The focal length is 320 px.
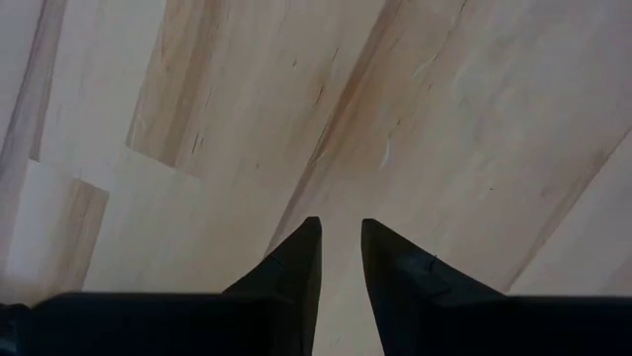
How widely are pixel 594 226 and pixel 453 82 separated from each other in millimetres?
114

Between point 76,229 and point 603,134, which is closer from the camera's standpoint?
point 603,134

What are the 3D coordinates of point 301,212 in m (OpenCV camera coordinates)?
(-0.009, 0.017, 0.175)

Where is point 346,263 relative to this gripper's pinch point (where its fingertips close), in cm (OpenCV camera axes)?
(0.6, 2.8, 7.3)

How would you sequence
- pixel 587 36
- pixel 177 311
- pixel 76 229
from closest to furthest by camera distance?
pixel 177 311 < pixel 587 36 < pixel 76 229

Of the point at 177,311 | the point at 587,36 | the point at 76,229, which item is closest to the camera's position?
the point at 177,311

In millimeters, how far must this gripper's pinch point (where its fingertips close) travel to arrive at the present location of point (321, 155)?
66

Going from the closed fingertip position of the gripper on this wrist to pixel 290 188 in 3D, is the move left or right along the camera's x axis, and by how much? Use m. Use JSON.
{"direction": "left", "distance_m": 0.025}

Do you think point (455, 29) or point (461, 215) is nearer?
point (455, 29)

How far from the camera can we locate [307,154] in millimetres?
166

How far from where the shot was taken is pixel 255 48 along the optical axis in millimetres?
153

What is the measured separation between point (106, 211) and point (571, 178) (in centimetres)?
25.3

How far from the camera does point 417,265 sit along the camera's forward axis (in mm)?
72

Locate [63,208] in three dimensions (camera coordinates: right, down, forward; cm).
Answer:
(-14.3, 1.5, 17.8)

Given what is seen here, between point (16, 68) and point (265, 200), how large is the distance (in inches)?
5.50

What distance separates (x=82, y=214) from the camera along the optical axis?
17.9 cm

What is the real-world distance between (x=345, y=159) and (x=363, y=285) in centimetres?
7.6

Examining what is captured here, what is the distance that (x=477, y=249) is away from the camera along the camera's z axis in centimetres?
17.8

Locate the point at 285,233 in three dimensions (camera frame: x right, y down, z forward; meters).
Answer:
(-0.018, 0.029, 0.179)

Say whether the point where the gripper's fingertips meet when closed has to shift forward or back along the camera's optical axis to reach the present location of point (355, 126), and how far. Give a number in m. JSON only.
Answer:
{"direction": "forward", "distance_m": 0.052}

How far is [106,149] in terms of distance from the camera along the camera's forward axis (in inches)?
6.63

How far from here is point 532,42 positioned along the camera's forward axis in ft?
0.487

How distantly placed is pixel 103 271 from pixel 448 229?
202 millimetres

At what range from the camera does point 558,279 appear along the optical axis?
182 millimetres

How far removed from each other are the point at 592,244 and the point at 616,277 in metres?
0.027

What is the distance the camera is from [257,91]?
0.158 m
